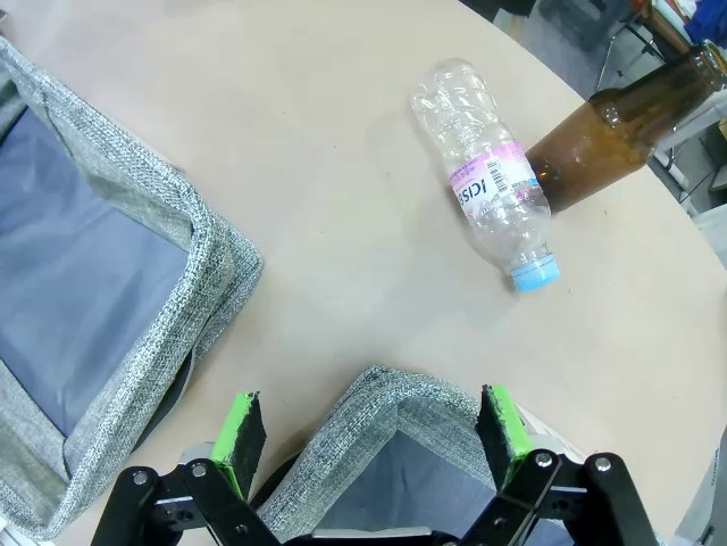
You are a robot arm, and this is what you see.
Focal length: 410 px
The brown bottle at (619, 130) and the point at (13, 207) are 42.9 centimeters apart.
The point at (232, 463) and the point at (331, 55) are 30.7 centimeters apart.
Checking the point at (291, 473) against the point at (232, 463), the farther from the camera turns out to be the point at (291, 473).
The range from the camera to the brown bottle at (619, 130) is 20.0 centimeters.
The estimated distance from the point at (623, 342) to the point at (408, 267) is 20.2 centimeters.
